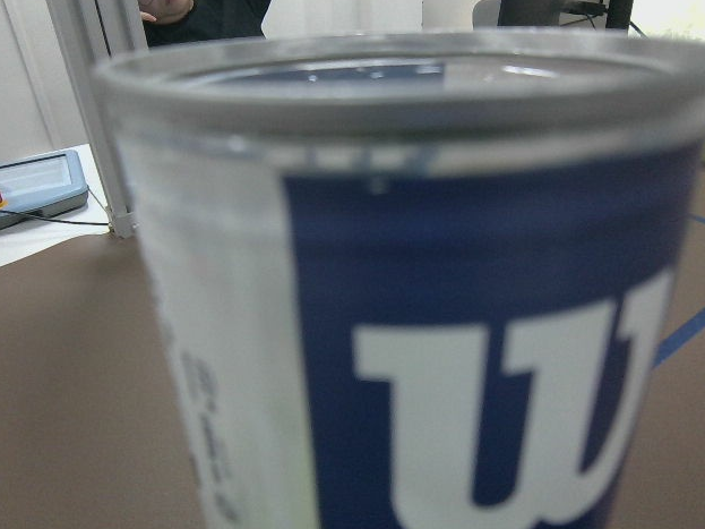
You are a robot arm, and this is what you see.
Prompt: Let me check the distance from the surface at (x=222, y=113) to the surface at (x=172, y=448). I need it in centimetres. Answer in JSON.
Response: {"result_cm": 20.2}

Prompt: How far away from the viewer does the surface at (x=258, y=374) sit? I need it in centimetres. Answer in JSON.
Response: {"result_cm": 12.3}

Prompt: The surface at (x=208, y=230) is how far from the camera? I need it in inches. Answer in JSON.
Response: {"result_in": 5.2}

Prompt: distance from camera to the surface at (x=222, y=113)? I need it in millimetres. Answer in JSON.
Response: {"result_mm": 147}

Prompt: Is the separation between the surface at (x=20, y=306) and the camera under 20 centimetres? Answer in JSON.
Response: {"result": false}

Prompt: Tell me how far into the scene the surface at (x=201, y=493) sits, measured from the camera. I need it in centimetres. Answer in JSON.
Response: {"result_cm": 24.7}

